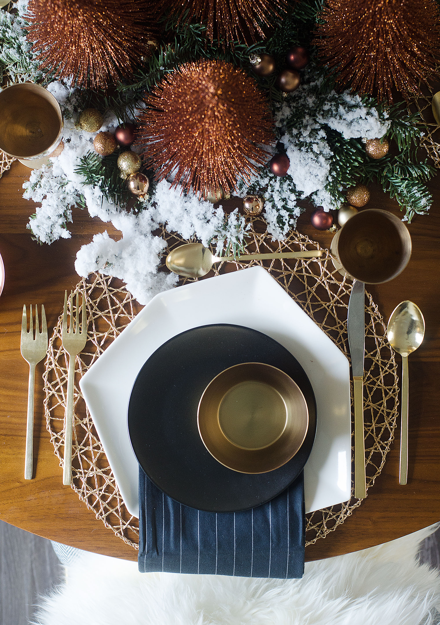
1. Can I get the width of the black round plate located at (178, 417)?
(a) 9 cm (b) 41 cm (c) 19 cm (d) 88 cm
(c)
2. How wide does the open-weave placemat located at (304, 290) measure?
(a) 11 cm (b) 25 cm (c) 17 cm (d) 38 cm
(d)
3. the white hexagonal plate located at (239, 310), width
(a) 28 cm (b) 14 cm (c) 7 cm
(a)
